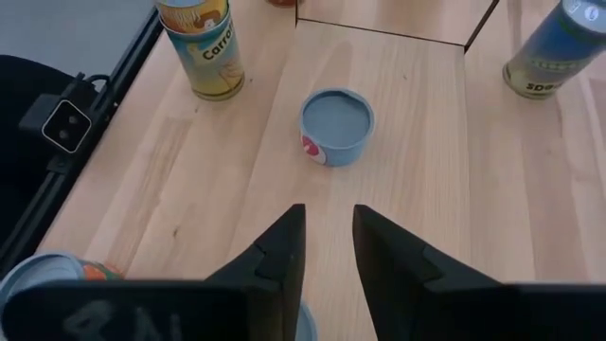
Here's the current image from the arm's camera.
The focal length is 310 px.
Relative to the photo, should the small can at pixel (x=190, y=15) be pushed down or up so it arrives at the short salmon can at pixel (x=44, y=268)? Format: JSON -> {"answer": "down"}
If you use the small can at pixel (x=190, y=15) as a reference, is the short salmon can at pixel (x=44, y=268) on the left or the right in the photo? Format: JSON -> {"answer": "left"}
